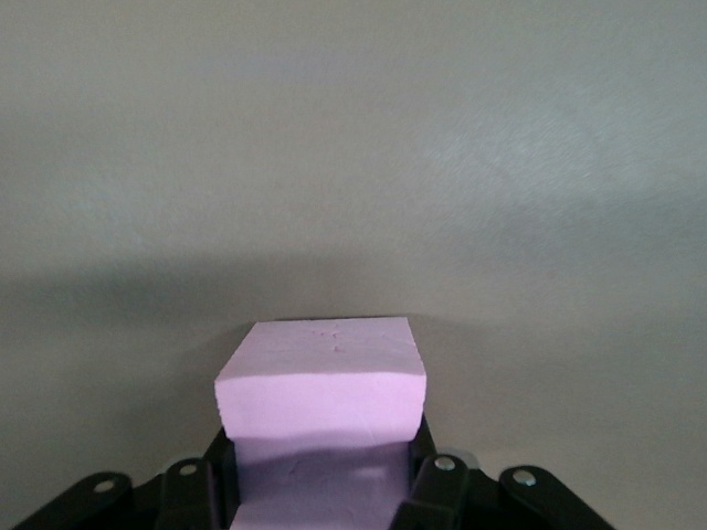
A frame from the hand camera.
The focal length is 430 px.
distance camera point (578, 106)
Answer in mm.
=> 180 mm
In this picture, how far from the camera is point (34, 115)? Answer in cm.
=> 18.2 cm
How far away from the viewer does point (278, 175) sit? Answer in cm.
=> 18.4 cm
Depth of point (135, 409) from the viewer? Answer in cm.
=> 19.3 cm
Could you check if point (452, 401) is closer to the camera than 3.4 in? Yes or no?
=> no
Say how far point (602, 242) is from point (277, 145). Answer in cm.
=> 14.7 cm
